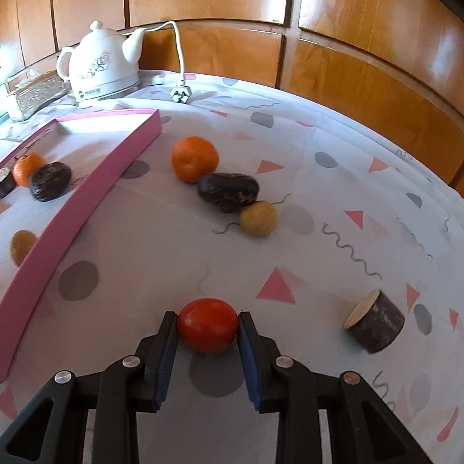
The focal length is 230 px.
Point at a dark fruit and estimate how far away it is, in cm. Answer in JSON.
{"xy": [50, 179], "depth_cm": 16.2}
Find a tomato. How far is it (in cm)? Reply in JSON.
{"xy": [208, 322], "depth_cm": 10.7}
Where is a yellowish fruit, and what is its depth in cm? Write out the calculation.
Location: (258, 219)
Edge pixels: (249, 206), (271, 232)
Apparent size = √((271 − 249)² + (232 − 206)²) = 34 px
Actual size ≈ 2.4 cm
Depth = focal length × actual size / apparent size = 230 × 2.4 / 34 = 16.2 cm
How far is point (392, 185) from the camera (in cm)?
21.0
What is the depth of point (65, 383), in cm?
6.1
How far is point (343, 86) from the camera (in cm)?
25.3
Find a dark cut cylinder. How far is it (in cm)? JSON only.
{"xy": [374, 322], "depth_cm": 10.1}
